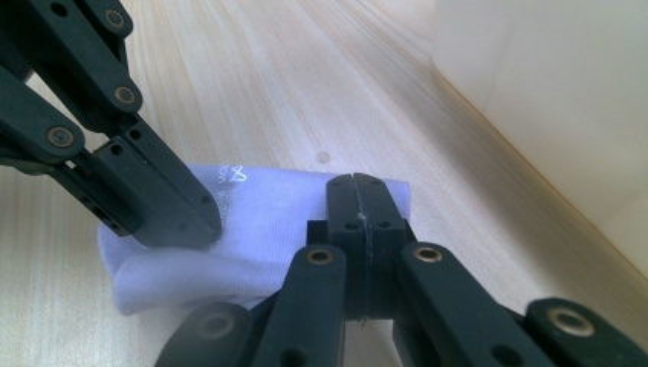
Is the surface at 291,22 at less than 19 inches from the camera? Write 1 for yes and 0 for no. 1
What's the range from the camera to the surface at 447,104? Roughly 6.0 inches.
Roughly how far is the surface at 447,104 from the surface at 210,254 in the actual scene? Roughly 4.7 inches.
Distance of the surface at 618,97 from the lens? Roughly 3.3 inches.
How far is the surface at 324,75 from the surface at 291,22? Roughly 2.2 inches.
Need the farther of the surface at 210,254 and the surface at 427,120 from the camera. The surface at 427,120.
